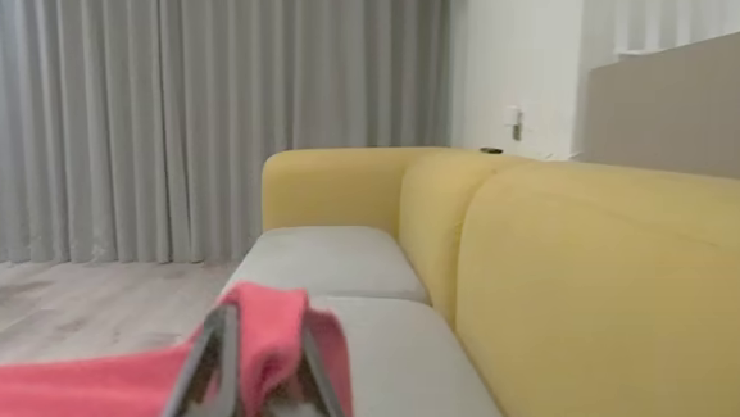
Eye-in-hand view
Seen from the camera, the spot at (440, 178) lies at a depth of 1.81 metres.
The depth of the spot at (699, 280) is 0.59 metres.
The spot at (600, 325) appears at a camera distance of 0.72 metres.
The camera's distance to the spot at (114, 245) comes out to 3.50 metres.
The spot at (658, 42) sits 1.68 metres from the camera.
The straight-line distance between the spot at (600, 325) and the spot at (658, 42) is 1.16 metres.
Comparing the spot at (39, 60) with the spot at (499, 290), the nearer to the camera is the spot at (499, 290).
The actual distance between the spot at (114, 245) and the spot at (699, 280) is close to 3.40 metres.
